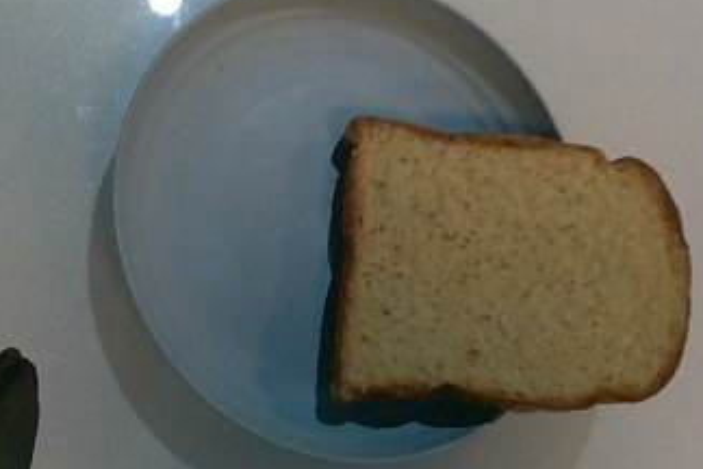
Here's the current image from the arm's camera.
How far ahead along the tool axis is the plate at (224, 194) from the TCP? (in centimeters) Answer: The fingertips would draw even with the plate at (224, 194) after a forward move of 22.4 centimeters.
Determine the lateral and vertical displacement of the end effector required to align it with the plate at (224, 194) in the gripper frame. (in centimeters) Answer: The sideways and vertical offset from the gripper's axis to the plate at (224, 194) is 4.2 centimeters to the left and 9.9 centimeters down.
